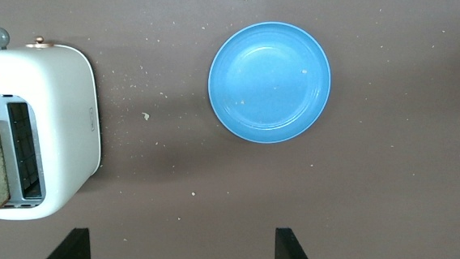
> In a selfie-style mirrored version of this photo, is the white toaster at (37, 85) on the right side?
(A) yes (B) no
A
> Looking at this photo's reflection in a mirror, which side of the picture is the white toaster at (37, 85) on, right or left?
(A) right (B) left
A
